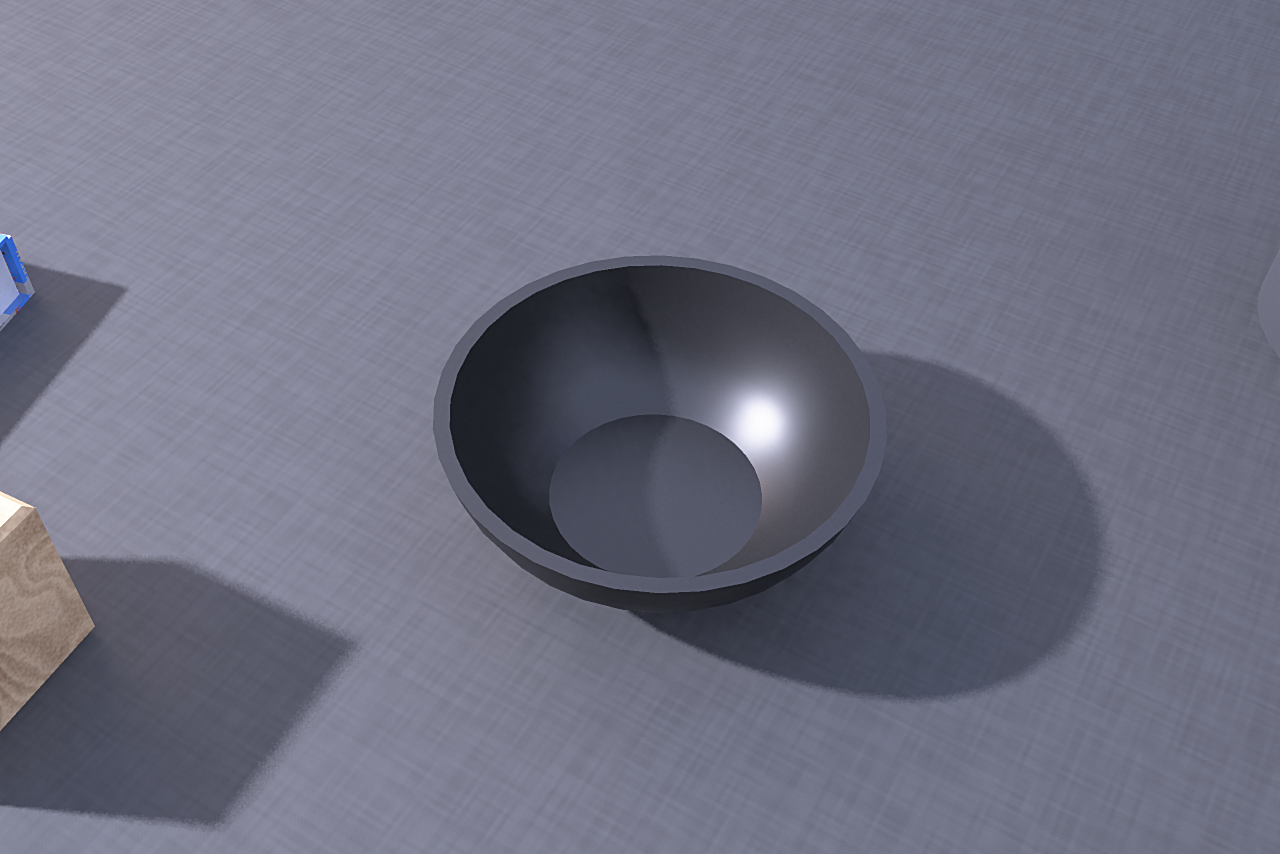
depth to the bowl at 659,431:
0.280 metres
lens-to-spot at pixel 233,531 distance:
0.266 metres
range to the spot at pixel 714,495:
0.269 metres
the spot at pixel 883,356 camera depth:
0.302 metres
camera depth of the spot at pixel 803,323:
0.269 metres
real distance the spot at pixel 803,323 to the bowl at 659,431:
0.037 metres
the spot at pixel 40,642 observed depth:
0.236 metres
distance camera to the spot at pixel 626,250:
0.323 metres
